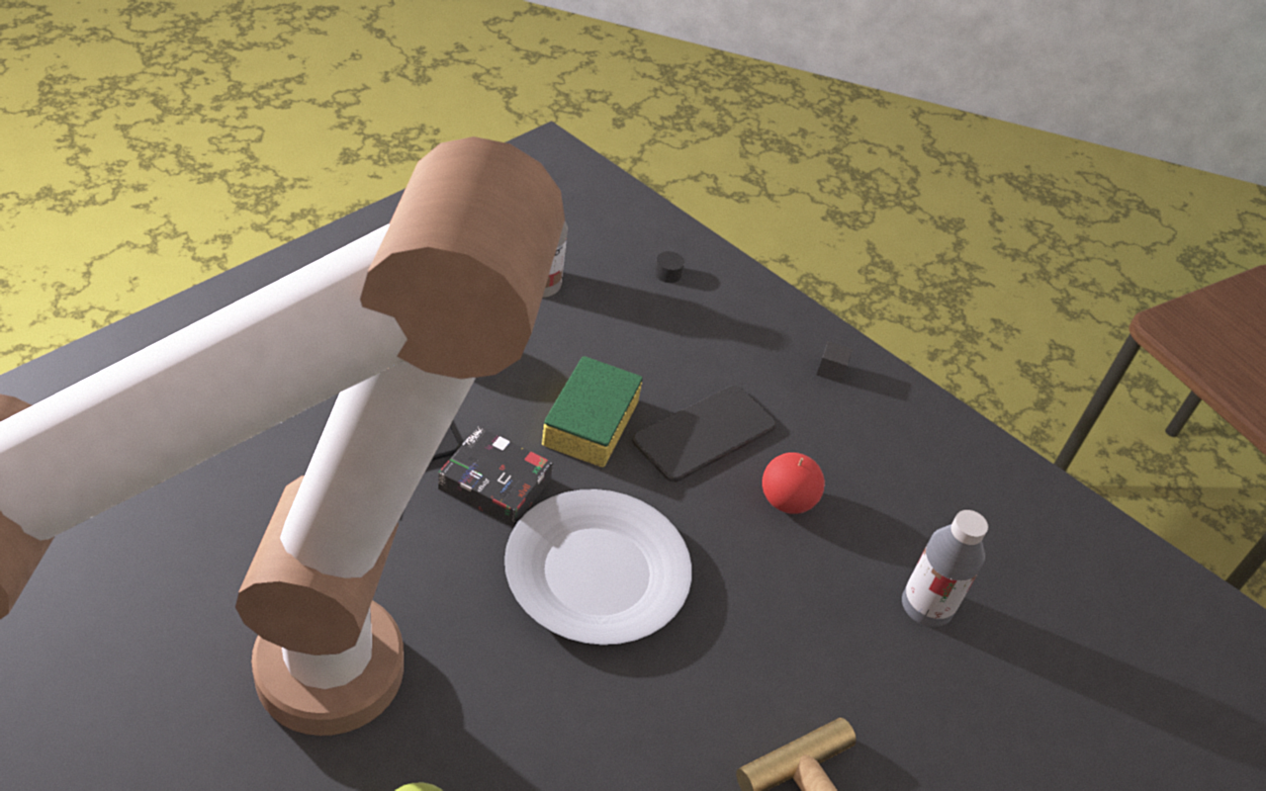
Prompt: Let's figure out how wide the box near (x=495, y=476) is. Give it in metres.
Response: It's about 0.09 m across.

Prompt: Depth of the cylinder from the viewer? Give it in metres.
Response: About 1.48 m.

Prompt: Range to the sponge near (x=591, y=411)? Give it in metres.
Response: Estimated at 1.28 m.

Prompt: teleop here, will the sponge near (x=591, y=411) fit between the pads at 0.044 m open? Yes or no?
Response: no

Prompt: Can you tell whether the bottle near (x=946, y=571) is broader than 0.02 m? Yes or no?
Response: yes

